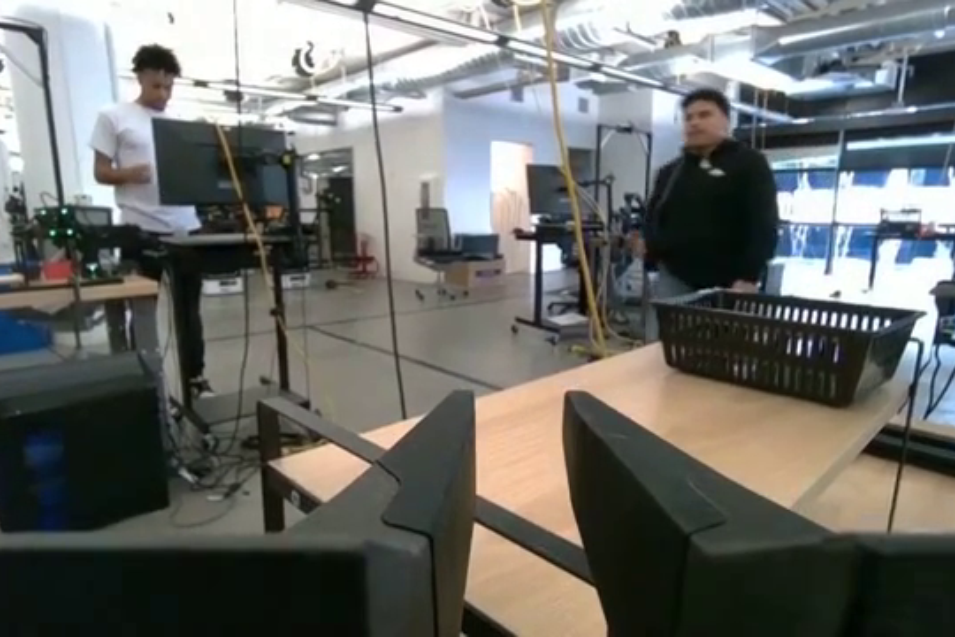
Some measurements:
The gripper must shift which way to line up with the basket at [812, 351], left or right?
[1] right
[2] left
1
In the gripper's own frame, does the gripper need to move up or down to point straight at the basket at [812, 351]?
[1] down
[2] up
1
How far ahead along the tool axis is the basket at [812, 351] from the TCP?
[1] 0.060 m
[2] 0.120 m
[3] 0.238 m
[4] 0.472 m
3
